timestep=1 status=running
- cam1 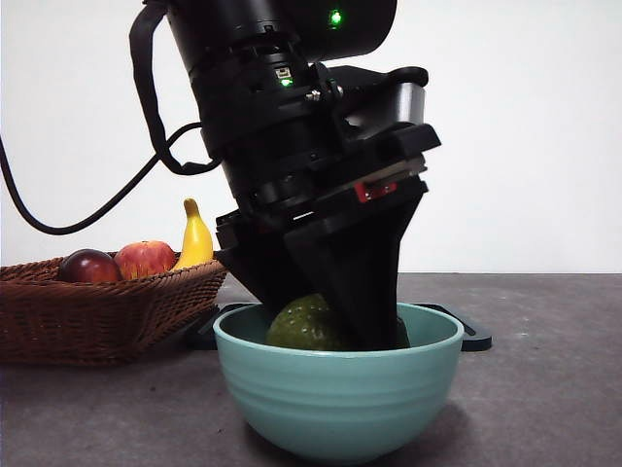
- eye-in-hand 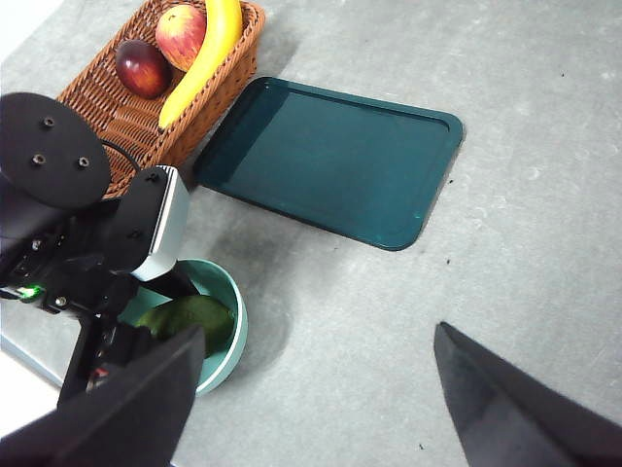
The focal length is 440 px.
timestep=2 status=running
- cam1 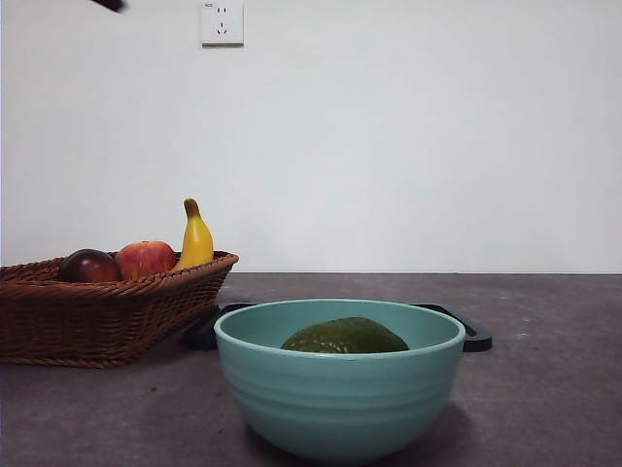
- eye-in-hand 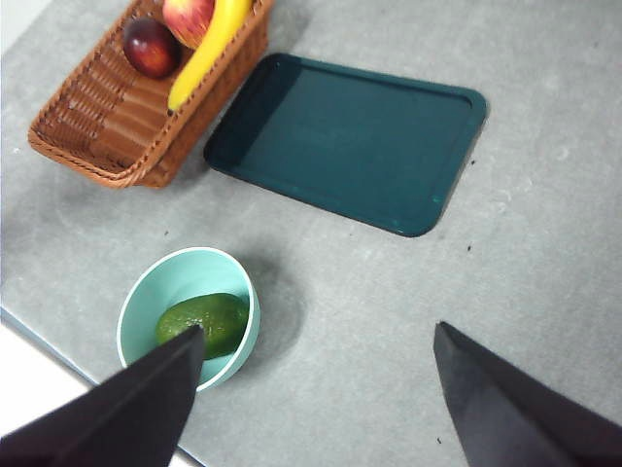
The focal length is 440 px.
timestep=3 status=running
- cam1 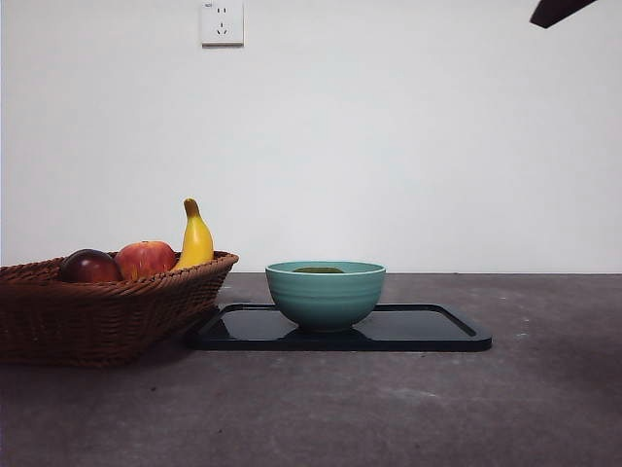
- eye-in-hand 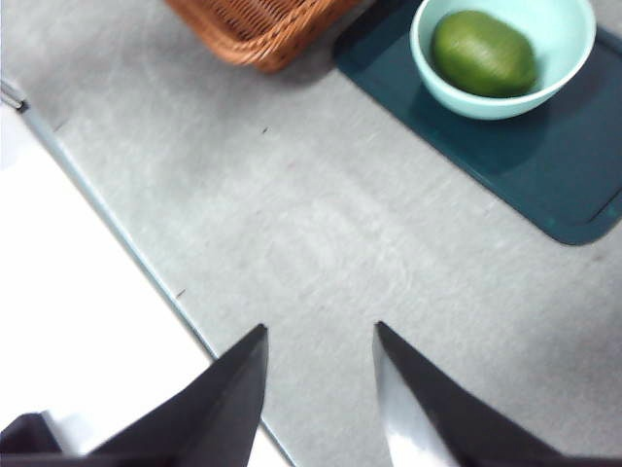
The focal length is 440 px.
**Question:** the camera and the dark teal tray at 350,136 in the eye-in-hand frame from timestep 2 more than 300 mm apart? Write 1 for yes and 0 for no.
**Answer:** 1

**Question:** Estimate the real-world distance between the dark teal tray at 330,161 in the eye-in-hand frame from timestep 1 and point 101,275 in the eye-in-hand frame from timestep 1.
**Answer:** 257 mm

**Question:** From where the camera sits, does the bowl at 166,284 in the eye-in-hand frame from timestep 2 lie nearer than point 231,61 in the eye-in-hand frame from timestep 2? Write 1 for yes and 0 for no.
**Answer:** 1

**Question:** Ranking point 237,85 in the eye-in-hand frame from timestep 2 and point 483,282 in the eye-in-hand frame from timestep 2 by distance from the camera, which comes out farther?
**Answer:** point 237,85 in the eye-in-hand frame from timestep 2

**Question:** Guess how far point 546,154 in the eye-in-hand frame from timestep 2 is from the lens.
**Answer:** 382 mm

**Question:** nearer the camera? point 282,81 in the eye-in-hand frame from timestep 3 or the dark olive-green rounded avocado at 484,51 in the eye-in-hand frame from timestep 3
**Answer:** the dark olive-green rounded avocado at 484,51 in the eye-in-hand frame from timestep 3

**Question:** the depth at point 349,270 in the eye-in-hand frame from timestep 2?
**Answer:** 388 mm

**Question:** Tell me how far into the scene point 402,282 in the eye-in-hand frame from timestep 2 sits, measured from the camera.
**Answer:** 370 mm

